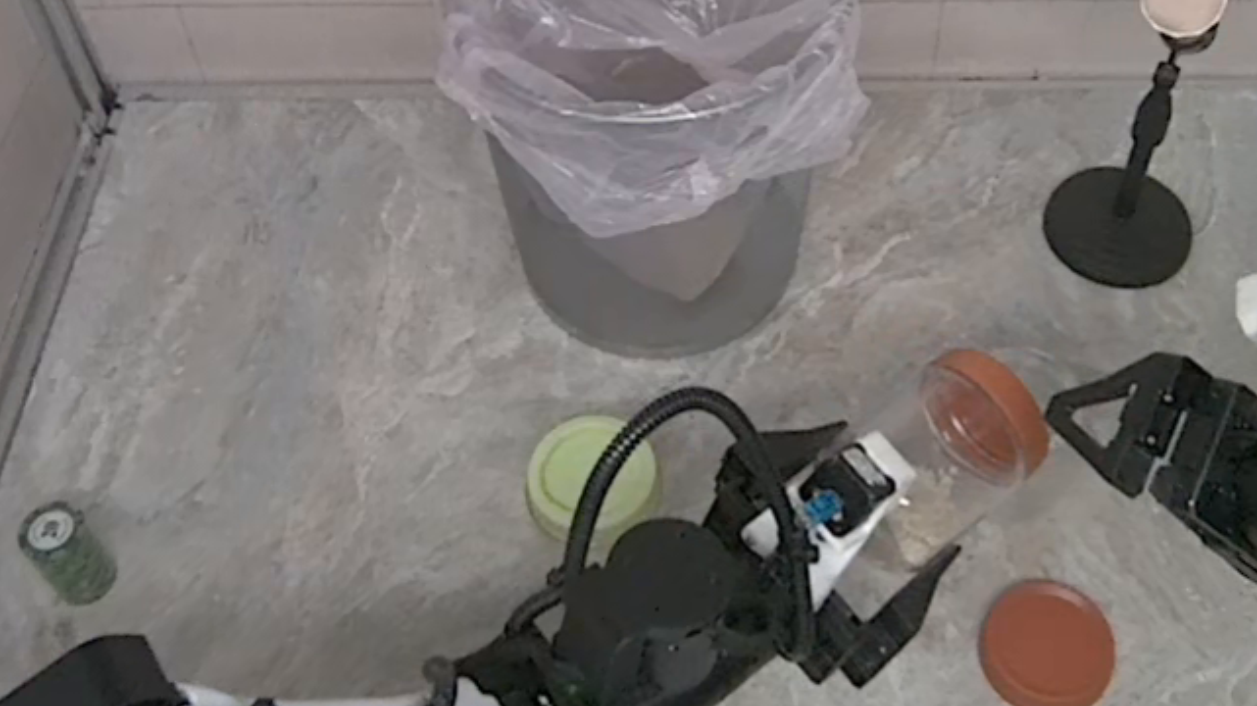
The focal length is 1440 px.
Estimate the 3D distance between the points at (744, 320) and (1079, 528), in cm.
28.2
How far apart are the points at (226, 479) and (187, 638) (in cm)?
11.5
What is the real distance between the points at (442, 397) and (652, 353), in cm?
15.3
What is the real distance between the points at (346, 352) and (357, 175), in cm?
17.3
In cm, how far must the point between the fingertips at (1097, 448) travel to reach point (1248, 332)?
9.8
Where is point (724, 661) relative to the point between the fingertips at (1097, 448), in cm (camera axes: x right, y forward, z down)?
-19.3, -6.2, 9.1
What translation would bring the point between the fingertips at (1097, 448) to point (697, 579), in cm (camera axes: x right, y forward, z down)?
-20.5, -12.2, 3.6
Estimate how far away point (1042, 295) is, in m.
1.10
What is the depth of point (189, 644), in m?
0.91
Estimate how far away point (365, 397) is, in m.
1.03
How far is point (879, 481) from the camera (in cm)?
67.0
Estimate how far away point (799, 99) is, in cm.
86.7
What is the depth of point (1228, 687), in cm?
89.9
